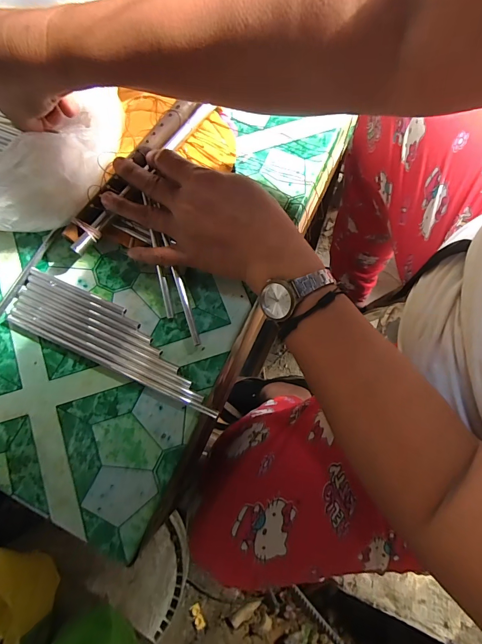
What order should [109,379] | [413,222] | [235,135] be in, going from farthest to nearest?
1. [413,222]
2. [235,135]
3. [109,379]

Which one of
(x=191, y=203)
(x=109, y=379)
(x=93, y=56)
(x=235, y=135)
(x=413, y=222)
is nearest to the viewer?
(x=93, y=56)

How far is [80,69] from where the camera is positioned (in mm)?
219

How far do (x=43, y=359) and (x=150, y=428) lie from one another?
11.3 cm

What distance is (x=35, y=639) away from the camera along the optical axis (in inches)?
14.20

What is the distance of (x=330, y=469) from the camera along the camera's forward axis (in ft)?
1.04

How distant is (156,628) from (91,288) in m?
0.62

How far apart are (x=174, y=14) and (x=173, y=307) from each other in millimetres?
201

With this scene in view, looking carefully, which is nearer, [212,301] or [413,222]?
[212,301]

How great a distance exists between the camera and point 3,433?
11.41 inches

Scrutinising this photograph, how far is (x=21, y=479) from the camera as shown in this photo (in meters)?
0.28

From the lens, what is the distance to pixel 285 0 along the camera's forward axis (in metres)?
0.19

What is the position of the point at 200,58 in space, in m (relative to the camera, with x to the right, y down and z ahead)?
(-0.025, -0.168, 0.213)

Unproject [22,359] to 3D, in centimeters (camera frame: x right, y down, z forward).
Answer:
(-18.8, 3.2, 30.3)

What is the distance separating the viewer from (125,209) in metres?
0.29

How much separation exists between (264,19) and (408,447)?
0.28 m

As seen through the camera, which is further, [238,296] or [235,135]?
[235,135]

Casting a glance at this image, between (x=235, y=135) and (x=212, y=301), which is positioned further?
(x=235, y=135)

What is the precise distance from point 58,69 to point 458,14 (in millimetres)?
235

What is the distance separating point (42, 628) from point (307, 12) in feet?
1.90

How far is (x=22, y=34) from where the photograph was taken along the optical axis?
21.2 cm

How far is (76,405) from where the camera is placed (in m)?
0.29

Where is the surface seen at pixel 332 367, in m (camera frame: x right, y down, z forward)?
(0.066, 0.033, 0.240)
